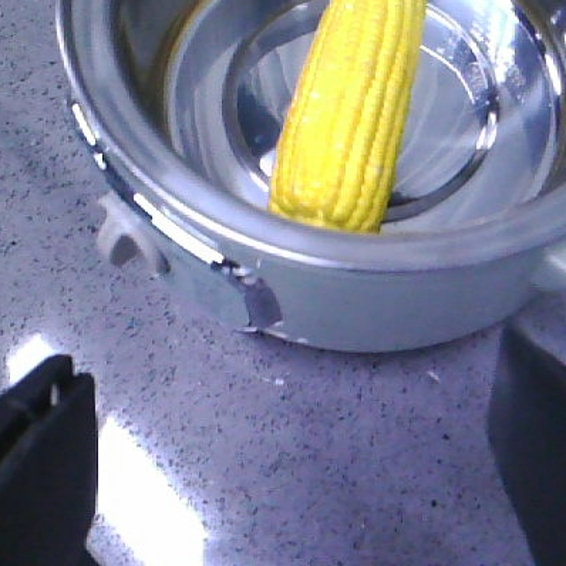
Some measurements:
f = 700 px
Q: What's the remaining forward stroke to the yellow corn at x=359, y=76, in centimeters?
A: Approx. 19.8 cm
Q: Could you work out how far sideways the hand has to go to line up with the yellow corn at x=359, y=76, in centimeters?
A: Right by 3.1 cm
